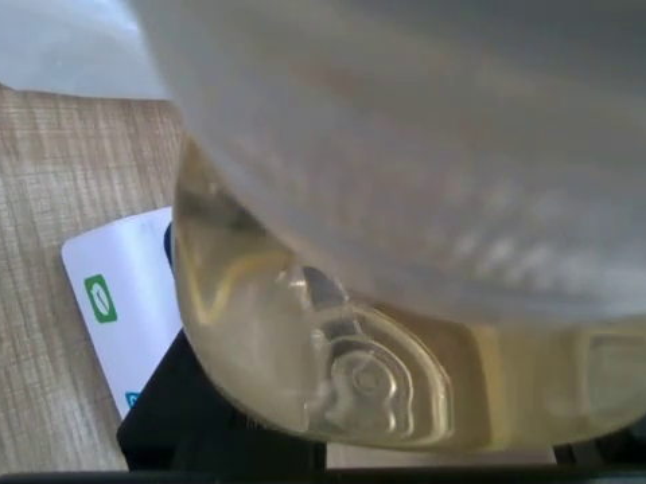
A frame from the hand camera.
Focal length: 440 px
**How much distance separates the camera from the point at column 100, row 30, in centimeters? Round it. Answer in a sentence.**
From where the picture was taken, the point at column 100, row 30 is about 14 centimeters away.

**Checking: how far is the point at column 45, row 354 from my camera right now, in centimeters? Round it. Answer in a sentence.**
The camera sees the point at column 45, row 354 at a depth of 17 centimeters.

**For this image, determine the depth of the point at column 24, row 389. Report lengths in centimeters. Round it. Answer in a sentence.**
The point at column 24, row 389 lies at roughly 16 centimeters from the camera.

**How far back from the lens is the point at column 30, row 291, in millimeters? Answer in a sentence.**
The depth of the point at column 30, row 291 is 166 millimeters.

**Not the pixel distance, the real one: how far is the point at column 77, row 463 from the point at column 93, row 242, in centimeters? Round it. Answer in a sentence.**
The 3D distance between the point at column 77, row 463 and the point at column 93, row 242 comes to 9 centimeters.

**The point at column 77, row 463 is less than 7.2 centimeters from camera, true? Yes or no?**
no

